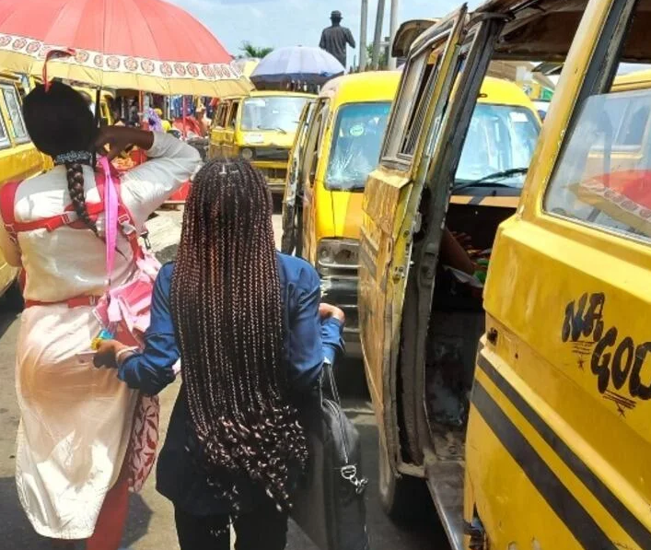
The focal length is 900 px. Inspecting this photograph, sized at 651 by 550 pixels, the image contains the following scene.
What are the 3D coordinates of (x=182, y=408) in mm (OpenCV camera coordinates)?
(-397, 370, 2475)

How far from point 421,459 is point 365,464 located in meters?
1.37

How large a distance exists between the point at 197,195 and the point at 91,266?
40.9 inches

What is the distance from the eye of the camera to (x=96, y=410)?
3.20 meters

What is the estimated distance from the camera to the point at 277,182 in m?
14.2

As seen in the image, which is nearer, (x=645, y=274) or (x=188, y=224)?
(x=645, y=274)

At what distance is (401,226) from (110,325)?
1.12 m

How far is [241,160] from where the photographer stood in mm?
2353

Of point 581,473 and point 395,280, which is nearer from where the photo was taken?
point 581,473

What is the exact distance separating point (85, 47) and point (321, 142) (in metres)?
3.70

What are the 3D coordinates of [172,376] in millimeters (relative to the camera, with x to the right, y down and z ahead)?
(-427, 282, 2491)

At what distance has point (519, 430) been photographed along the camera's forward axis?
195 cm

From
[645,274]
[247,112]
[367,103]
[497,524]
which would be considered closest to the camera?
[645,274]

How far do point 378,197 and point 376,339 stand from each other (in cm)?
73

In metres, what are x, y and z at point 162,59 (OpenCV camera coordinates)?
(-0.60, -0.79, 3.39)

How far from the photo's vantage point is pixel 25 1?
3.45 metres

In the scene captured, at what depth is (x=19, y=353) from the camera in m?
3.22

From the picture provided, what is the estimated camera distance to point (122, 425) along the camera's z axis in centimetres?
323

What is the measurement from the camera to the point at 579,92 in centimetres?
215

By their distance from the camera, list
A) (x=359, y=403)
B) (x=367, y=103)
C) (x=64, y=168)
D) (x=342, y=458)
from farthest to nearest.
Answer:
(x=367, y=103)
(x=359, y=403)
(x=64, y=168)
(x=342, y=458)

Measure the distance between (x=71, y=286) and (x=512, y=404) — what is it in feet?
5.67

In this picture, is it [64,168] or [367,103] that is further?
[367,103]

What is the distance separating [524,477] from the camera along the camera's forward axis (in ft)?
6.15
